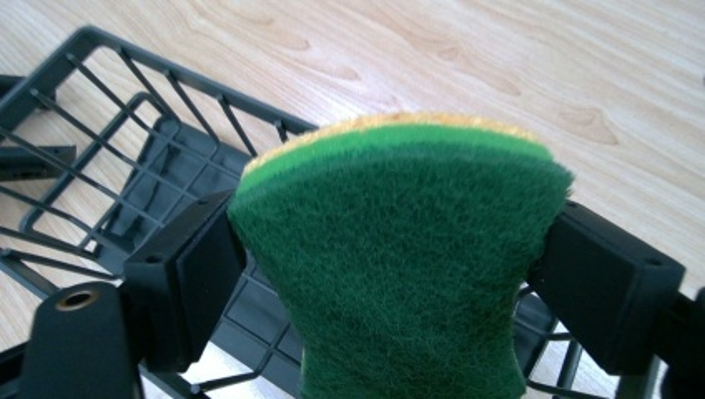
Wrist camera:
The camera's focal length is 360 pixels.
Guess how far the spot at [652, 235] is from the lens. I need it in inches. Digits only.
8.0
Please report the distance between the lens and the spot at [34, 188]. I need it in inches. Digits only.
9.6
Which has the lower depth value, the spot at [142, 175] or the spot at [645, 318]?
spot at [645, 318]
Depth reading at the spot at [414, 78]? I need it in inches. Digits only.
10.1
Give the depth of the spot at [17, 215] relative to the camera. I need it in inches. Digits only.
9.3
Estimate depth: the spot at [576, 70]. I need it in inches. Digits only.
9.8
